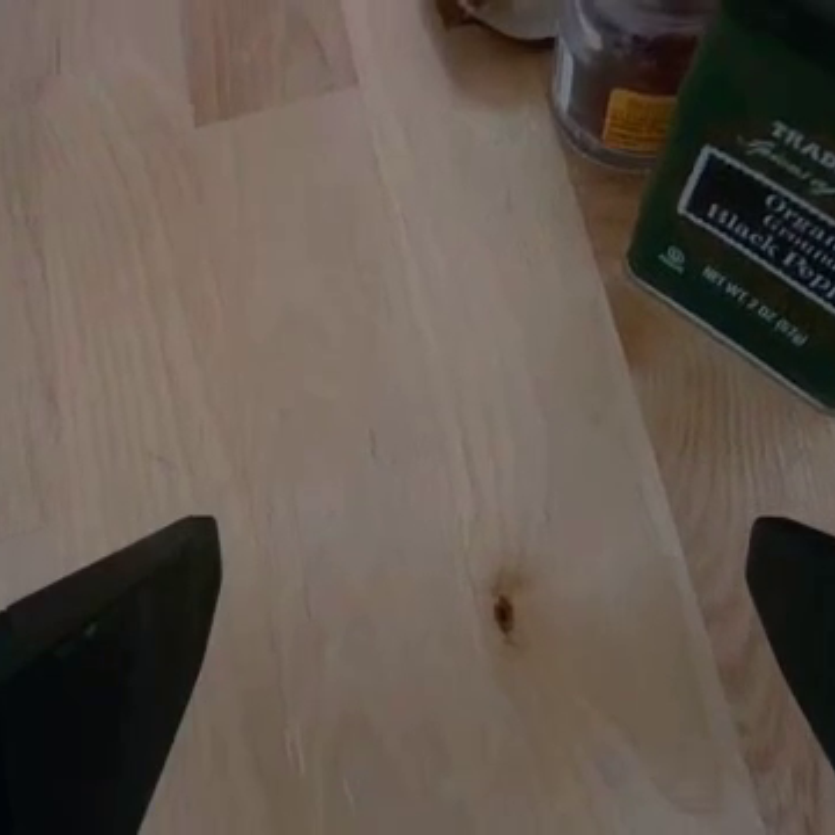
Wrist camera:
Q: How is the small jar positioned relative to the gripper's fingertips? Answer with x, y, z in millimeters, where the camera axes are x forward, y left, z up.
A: 27, -28, 90
